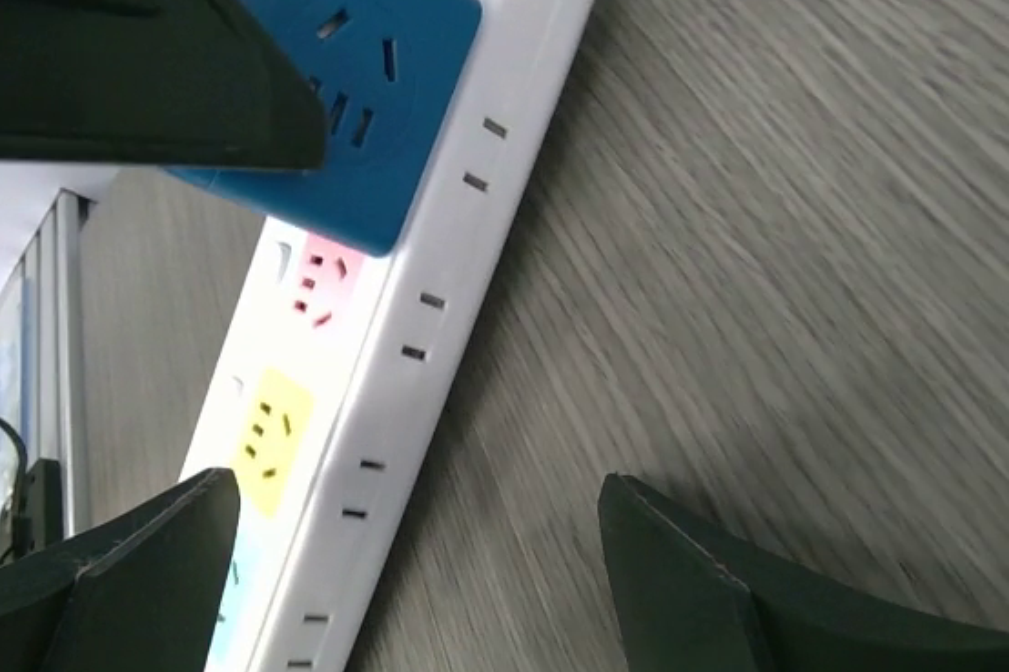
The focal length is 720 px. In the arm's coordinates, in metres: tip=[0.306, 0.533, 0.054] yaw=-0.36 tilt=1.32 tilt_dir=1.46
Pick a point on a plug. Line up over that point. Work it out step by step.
Plug: at (363, 93)
Where the gripper would land: (510, 510)
Offset right in the image ≈ 0.018 m (measured in the arm's xy plane; from this camera angle, the point appears left of the landing spot)
Offset up in the image ≈ 0.070 m
Image right, in the arm's axes = (cos(yaw), sin(yaw)) = (cos(-0.36), sin(-0.36)) = (0.936, -0.352)
Image up, in the arm's axes = (-sin(yaw), cos(yaw)) = (0.352, 0.936)
Move = offset right × image right + offset up × image up = 0.018 × (0.936, -0.352) + 0.070 × (0.352, 0.936) = (0.041, 0.059) m
Goal = tip + move = (0.306, 0.533) + (0.041, 0.059) = (0.347, 0.592) m
Length of the move = √(0.041² + 0.059²) = 0.072 m
Lined up before the move (within 0.02 m)? 0.072 ≥ 0.02, so no
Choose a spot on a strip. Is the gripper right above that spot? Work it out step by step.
Strip: at (390, 403)
Where the gripper would land: (510, 510)
Offset right in the image ≈ -0.012 m
Offset up in the image ≈ 0.022 m
Image right, in the arm's axes = (cos(yaw), sin(yaw)) = (cos(-0.36), sin(-0.36)) = (0.936, -0.352)
Image up, in the arm's axes = (-sin(yaw), cos(yaw)) = (0.352, 0.936)
Move = offset right × image right + offset up × image up = -0.012 × (0.936, -0.352) + 0.022 × (0.352, 0.936) = (-0.003, 0.025) m
Goal = tip + move = (0.306, 0.533) + (-0.003, 0.025) = (0.303, 0.558) m
Length of the move = √((-0.003)² + 0.025²) = 0.025 m
Lined up (within 0.02 m)? 0.025 ≥ 0.02, so no
